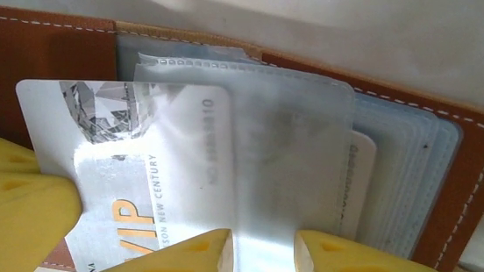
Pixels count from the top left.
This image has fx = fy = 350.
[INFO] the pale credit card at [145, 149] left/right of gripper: Left
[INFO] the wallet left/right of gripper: Left
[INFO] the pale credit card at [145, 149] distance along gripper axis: 0.3 inches
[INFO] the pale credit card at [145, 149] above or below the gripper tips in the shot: Above
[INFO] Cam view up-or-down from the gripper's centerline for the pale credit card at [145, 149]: Up
